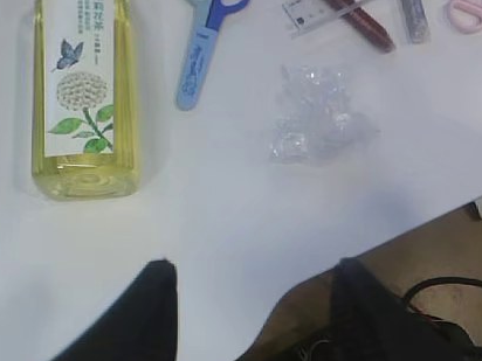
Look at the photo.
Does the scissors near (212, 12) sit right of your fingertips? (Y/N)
N
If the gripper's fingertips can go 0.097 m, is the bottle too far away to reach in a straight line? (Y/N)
Y
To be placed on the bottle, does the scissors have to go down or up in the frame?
Down
